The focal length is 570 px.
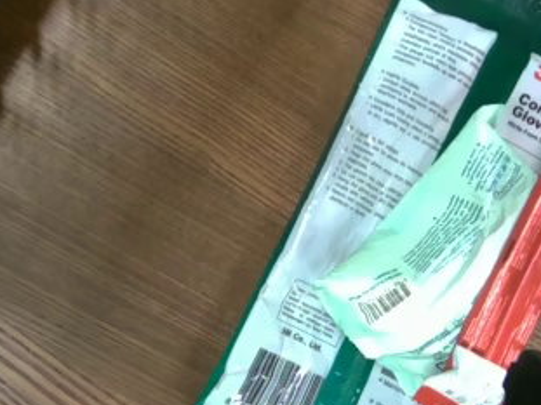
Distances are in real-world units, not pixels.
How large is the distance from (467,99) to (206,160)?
13.4 centimetres

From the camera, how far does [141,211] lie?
0.283 meters

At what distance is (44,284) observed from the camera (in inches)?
10.83

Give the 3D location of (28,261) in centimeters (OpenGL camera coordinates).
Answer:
(-12.2, -3.0, -27.4)

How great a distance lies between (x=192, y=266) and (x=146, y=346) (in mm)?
46

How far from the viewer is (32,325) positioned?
0.274 m

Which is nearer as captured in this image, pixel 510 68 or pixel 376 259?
pixel 376 259

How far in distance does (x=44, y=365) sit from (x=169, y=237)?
9.0 cm

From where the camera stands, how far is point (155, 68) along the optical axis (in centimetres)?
28.6

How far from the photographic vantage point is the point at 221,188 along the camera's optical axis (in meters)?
0.289

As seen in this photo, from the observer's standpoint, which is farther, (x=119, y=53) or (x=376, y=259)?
(x=119, y=53)

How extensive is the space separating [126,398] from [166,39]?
0.184m

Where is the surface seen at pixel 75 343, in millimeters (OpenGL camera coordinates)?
(-98, -71, -277)

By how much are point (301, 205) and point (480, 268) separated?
0.278 feet

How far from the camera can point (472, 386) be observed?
250 millimetres

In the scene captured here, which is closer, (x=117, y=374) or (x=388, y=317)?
(x=388, y=317)

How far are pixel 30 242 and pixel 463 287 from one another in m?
0.206

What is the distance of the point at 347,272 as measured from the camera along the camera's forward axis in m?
0.256

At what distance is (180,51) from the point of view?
28.8 cm

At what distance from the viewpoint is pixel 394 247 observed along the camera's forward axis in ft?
0.843

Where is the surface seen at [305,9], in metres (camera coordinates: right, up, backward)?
(0.018, 0.102, -0.298)
